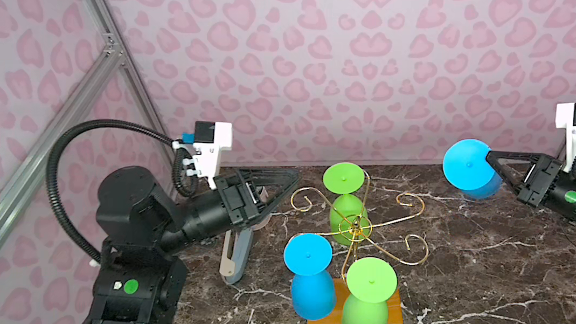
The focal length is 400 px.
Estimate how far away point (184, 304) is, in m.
0.95
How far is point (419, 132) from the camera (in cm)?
118.3
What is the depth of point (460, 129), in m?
1.17
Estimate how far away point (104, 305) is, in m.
0.42
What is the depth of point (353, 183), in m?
0.72
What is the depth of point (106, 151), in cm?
93.3
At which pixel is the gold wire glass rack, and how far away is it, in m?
(359, 227), 0.687 m
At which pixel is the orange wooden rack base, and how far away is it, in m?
(394, 309), 0.918 m
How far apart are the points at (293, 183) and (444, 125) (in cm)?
76.5
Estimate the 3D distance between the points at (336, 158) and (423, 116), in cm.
28.7
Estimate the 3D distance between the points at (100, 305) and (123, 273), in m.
0.04
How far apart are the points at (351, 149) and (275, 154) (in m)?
0.24
